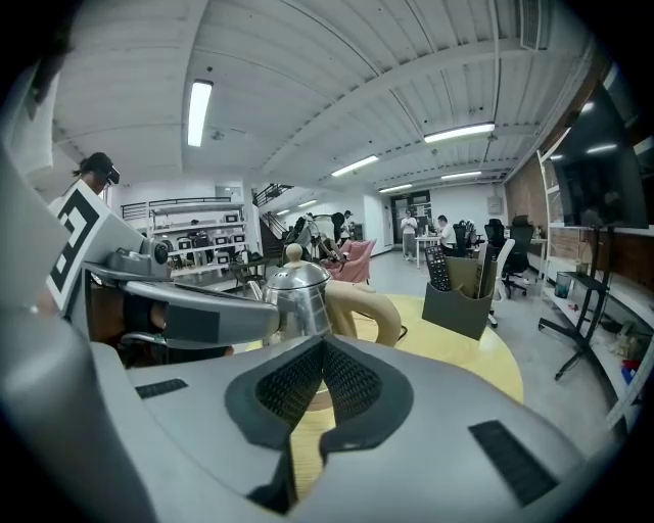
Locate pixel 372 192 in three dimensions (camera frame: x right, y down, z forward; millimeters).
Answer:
(1638, -2221, 4881)

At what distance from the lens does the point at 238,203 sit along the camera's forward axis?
3.129 m

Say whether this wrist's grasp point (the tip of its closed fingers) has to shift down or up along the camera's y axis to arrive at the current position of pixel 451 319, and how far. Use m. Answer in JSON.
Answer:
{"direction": "down", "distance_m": 0.094}

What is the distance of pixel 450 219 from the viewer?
14.158 ft

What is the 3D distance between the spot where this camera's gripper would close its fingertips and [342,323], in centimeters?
9.1

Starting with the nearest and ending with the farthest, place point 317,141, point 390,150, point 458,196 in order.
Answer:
point 317,141
point 390,150
point 458,196

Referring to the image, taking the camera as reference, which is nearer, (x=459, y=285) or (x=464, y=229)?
(x=459, y=285)

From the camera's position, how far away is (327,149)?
3.043 metres

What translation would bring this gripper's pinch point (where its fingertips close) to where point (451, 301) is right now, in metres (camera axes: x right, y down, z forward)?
(0.307, 0.052, 0.191)

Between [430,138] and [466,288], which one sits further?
[430,138]

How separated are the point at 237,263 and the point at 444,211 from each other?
6225mm

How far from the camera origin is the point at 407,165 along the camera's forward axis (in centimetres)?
385.7

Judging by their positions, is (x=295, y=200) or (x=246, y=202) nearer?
(x=246, y=202)

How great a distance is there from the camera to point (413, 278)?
2.784 m

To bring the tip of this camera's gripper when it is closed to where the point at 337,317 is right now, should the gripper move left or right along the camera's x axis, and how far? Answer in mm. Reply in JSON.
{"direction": "right", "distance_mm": 24}

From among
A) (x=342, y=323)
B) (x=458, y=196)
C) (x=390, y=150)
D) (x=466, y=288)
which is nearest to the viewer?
(x=342, y=323)

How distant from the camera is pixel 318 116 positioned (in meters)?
1.921

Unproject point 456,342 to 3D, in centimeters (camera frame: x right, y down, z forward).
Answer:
(28.5, 18.4, 24.7)

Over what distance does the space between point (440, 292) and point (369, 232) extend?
4.858 meters

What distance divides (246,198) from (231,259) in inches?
60.81

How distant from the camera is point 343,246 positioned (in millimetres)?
2541

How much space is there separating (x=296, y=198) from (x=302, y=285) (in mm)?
5673

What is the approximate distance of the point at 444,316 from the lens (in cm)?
30.9

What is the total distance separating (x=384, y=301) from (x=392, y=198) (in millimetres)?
5661

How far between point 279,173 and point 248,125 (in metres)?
2.088

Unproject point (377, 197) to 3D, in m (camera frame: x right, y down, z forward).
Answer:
(1.814, -2.049, 4.892)

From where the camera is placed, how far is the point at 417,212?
468.1 cm
